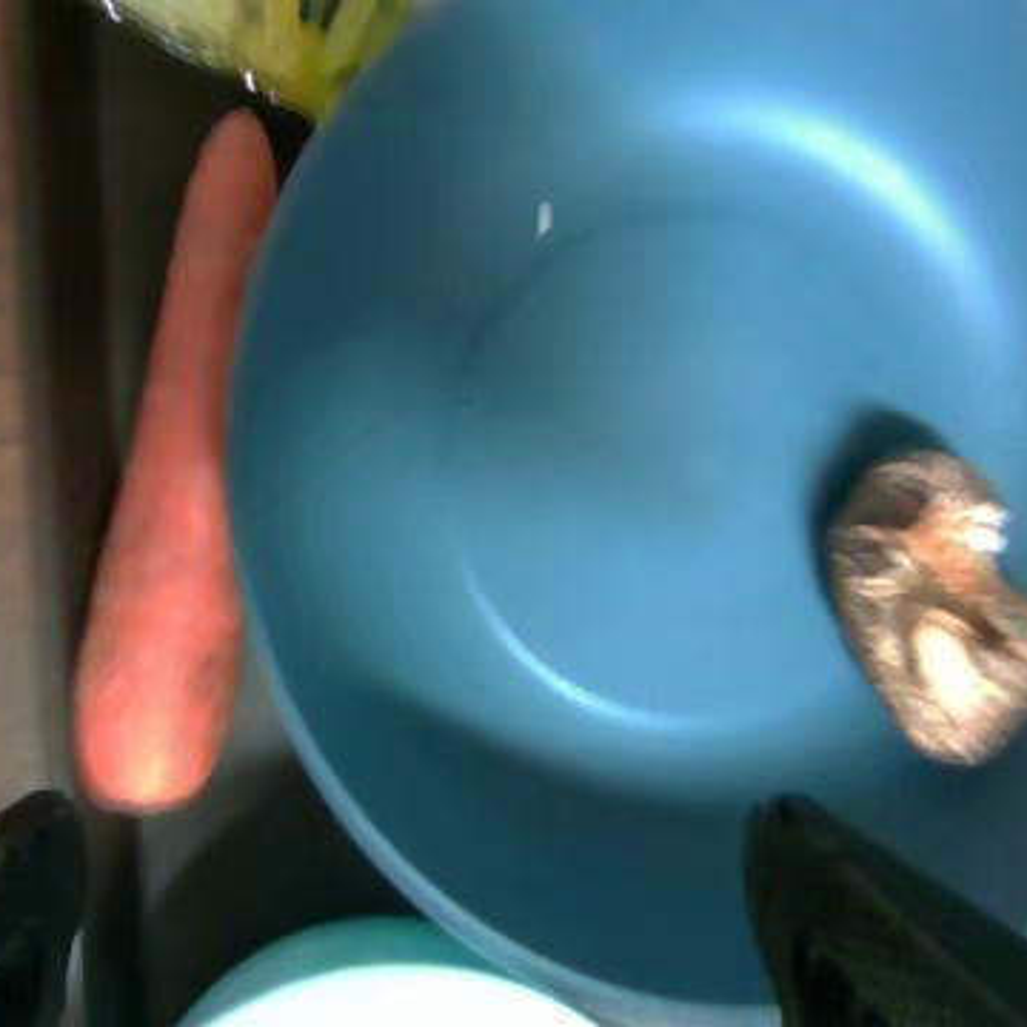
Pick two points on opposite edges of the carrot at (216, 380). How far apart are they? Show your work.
Physical span: about 13.3 cm
Edge pixels: (130, 811), (265, 137)
Apparent span = sqrt((265 - 130)^2 + (811 - 137)^2) = 687 px
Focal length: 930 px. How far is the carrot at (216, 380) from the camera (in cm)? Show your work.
Distance = focal length * physical span / apparent span = 930 * 13.3 / 687 = 18.0 cm
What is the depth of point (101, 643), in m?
0.170
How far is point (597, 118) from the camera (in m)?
0.193
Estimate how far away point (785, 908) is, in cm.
8.9
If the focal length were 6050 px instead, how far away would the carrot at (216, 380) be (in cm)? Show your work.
Distance = focal length * physical span / apparent span = 6050 * 13.3 / 687 = 117.1 cm
